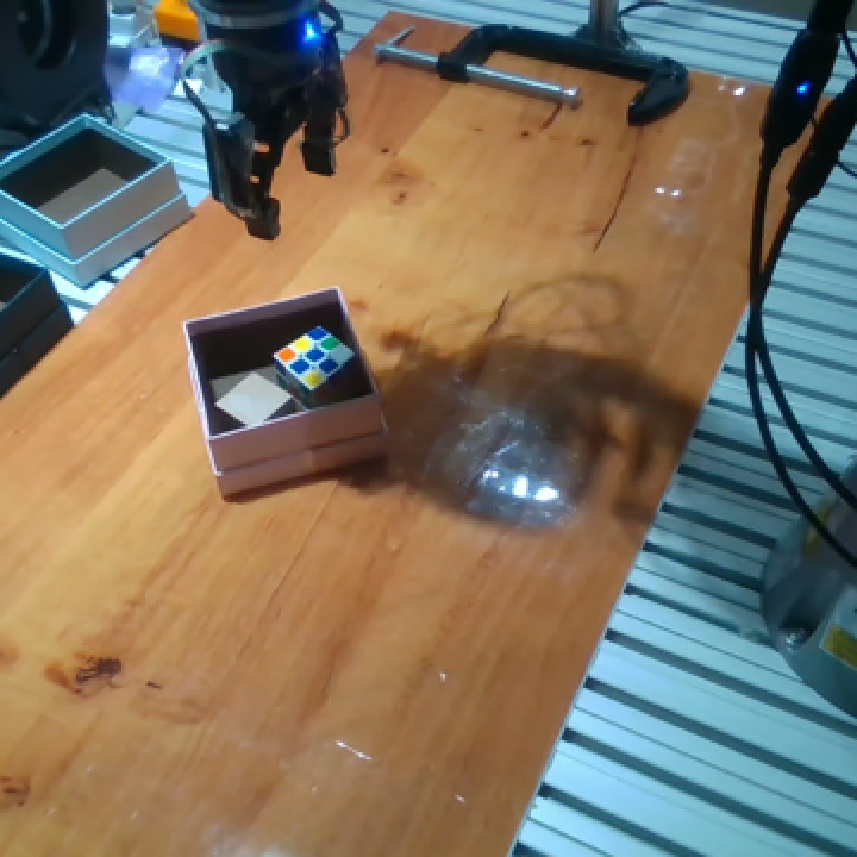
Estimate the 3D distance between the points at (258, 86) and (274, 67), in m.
0.018
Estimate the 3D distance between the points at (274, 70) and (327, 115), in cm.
9.6
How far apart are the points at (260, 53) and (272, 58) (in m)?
0.008
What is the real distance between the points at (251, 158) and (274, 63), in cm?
7.6
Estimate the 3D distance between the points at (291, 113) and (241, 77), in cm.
4.9
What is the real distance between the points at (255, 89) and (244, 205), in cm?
7.8
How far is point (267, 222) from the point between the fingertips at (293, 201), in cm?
5.2
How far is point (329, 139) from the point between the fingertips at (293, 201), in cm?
5.4
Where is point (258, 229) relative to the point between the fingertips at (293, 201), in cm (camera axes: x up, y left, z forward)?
-3.0, 2.0, -4.5
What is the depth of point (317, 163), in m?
0.851
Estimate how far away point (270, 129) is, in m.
0.750
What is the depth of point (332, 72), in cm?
80.2
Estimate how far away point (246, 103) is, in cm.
72.8
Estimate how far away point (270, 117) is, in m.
0.745
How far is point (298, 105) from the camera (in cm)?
77.3
